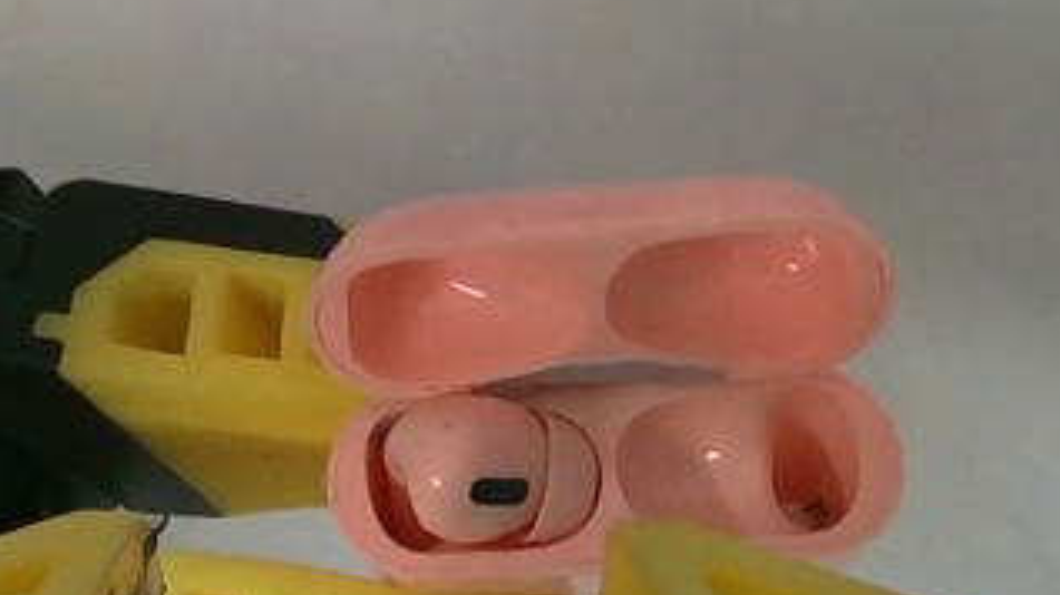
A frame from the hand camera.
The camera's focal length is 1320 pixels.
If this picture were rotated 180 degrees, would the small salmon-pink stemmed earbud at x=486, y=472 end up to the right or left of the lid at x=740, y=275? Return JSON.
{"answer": "right"}
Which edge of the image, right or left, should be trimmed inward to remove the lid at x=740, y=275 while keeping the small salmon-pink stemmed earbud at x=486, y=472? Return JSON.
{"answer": "right"}
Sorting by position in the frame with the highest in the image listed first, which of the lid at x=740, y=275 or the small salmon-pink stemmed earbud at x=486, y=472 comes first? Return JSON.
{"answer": "the lid"}
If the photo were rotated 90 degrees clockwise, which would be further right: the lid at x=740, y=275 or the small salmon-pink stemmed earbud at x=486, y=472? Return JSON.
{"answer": "the lid"}
